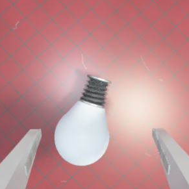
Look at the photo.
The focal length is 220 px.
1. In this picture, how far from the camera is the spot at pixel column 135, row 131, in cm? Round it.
24
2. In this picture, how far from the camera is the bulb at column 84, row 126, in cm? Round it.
19
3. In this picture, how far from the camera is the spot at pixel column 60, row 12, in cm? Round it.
22
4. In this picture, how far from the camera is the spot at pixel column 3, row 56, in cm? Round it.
22
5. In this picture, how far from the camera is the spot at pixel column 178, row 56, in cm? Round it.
24
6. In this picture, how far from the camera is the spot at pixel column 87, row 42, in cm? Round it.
23
